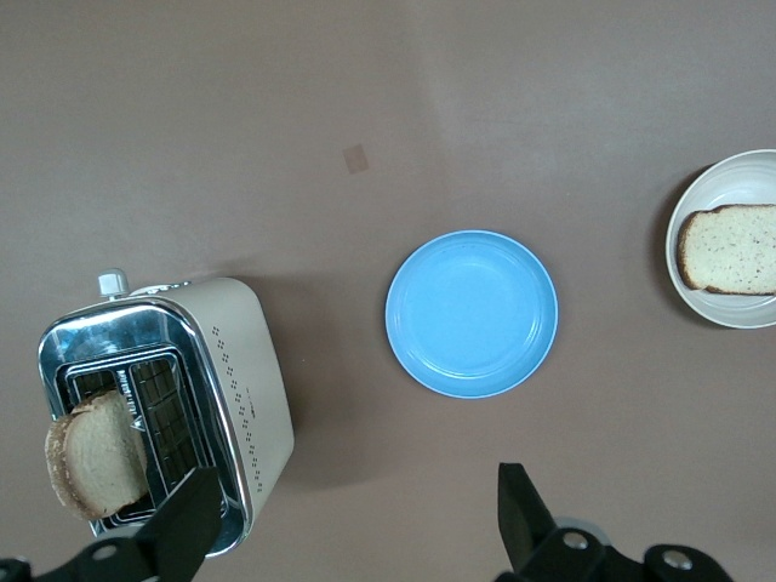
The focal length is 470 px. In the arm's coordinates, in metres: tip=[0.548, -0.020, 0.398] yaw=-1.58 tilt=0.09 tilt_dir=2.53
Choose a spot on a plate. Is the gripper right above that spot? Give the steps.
Plate: at (473, 302)
Spot straight below the gripper: (400, 295)
Gap right in the image ~ 0.085 m
Gap up in the image ~ -0.010 m
Image right, in the arm's axes = (cos(yaw), sin(yaw)) = (cos(-1.58), sin(-1.58)) = (-0.009, -1.000)
Image up, in the arm's axes = (-sin(yaw), cos(yaw)) = (1.000, -0.009)
Move = gap right * image right + gap up * image up = 0.085 * (-0.009, -1.000) + (-0.010) * (1.000, -0.009) = (-0.011, -0.085) m
Target = tip + move = (0.548, -0.020) + (-0.011, -0.085) = (0.537, -0.105) m
Length of the move = sqrt((-0.011)**2 + (-0.085)**2) = 0.086 m
Lined up (within 0.02 m)? 0.086 >= 0.02, so no
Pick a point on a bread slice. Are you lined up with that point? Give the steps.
Bread slice: at (95, 455)
Spot straight below the gripper: (400, 295)
Gap right in the image ~ -0.249 m
Gap up in the image ~ -0.100 m
Image right, in the arm's axes = (cos(yaw), sin(yaw)) = (cos(-1.58), sin(-1.58)) = (-0.009, -1.000)
Image up, in the arm's axes = (-sin(yaw), cos(yaw)) = (1.000, -0.009)
Move = gap right * image right + gap up * image up = -0.249 * (-0.009, -1.000) + (-0.100) * (1.000, -0.009) = (-0.098, 0.250) m
Target = tip + move = (0.548, -0.020) + (-0.098, 0.250) = (0.450, 0.230) m
Length of the move = sqrt((-0.098)**2 + 0.250**2) = 0.269 m
Lined up (within 0.02 m)? 0.269 >= 0.02, so no
